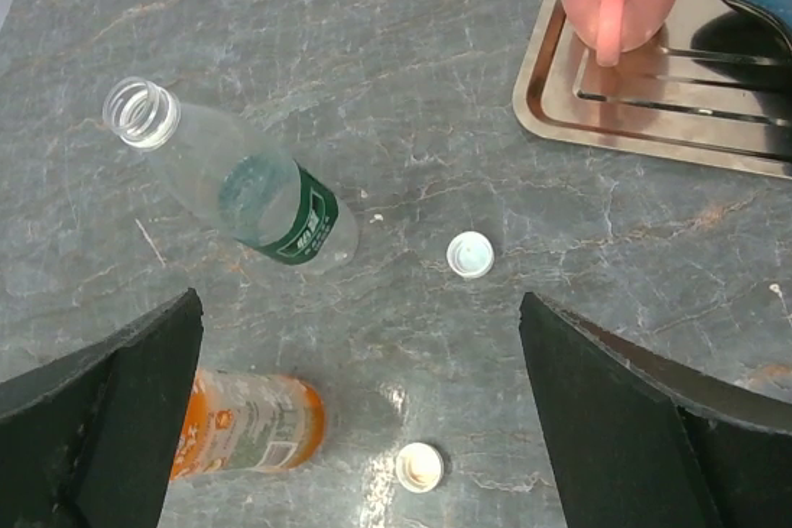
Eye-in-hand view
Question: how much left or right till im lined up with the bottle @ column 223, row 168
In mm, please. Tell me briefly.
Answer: Estimate: 74 millimeters left.

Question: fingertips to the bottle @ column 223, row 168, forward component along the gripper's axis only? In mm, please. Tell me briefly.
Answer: 139 millimeters in the pointing direction.

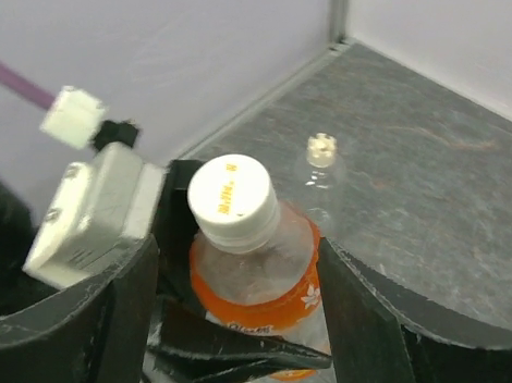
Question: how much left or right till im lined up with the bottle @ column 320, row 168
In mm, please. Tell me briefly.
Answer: Estimate: 99 millimeters right.

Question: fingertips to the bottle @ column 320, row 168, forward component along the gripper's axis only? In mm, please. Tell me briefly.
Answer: 271 millimeters in the pointing direction.

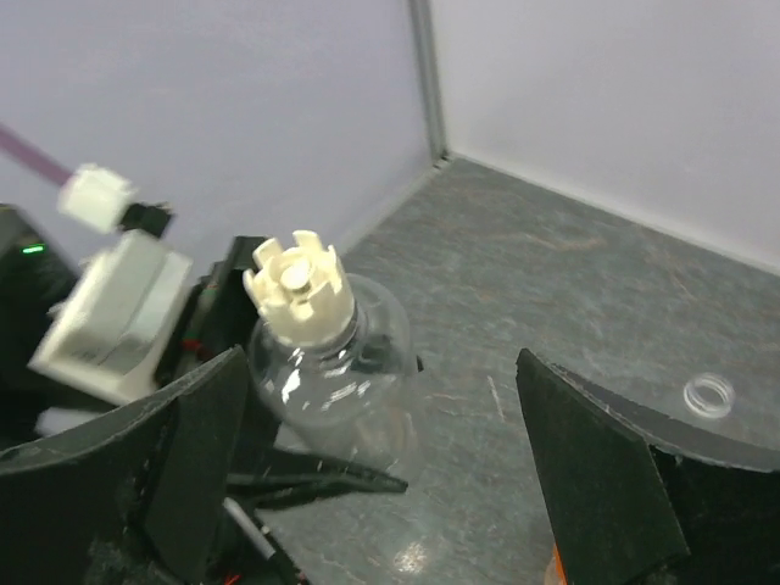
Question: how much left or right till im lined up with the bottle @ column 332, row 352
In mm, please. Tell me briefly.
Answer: Estimate: 18 millimeters left.

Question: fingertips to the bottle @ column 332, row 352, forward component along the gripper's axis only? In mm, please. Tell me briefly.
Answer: 12 millimeters in the pointing direction.

